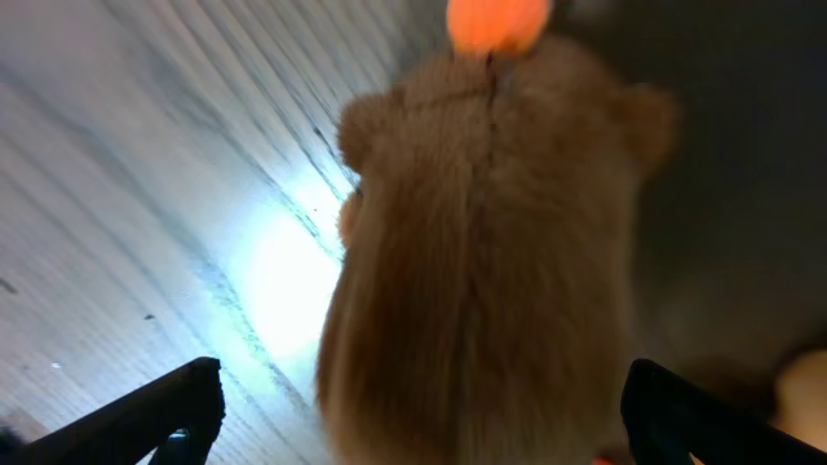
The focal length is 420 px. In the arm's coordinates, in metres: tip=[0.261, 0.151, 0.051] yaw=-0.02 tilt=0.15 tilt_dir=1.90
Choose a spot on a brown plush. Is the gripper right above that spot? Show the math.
Brown plush: pixel (504, 153)
Going straight down, the gripper lands at: (422, 270)
Error right in the picture ~ 0.018 m
Error up in the picture ~ 0.051 m
Picture right, in the arm's axes = (cos(yaw), sin(yaw)) = (cos(-0.02), sin(-0.02)) = (1.000, -0.020)
Picture up, in the arm's axes = (-sin(yaw), cos(yaw)) = (0.020, 1.000)
Move = error right * picture right + error up * picture up = 0.018 * (1.000, -0.020) + 0.051 * (0.020, 1.000) = (0.019, 0.051) m
Goal = tip + move = (0.261, 0.151) + (0.019, 0.051) = (0.280, 0.202) m
Distance to move = sqrt(0.019**2 + 0.051**2) = 0.054 m
Lined up (within 0.02 m)? 0.054 >= 0.02, so no
